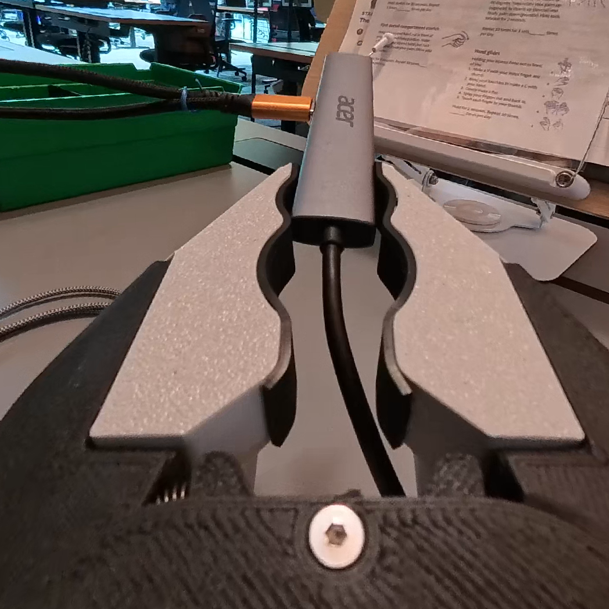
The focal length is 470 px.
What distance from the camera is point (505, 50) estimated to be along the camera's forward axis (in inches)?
13.08

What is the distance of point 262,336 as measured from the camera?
0.265 feet

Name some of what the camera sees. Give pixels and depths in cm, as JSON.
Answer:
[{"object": "grey hub", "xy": [337, 135], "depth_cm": 13.4}]

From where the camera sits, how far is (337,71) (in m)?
0.161

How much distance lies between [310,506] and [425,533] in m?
0.013

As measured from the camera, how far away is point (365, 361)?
30.1cm

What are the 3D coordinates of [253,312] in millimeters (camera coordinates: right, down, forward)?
(-8, 0, 85)

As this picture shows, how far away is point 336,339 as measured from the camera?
0.337 feet

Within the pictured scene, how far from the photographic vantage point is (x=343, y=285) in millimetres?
370

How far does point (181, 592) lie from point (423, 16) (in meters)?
0.442

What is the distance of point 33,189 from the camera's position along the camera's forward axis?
1.465 feet

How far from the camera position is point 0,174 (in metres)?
0.418

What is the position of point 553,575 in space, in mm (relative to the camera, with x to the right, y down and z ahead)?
(25, 26, 52)

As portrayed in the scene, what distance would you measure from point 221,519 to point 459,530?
0.084 feet
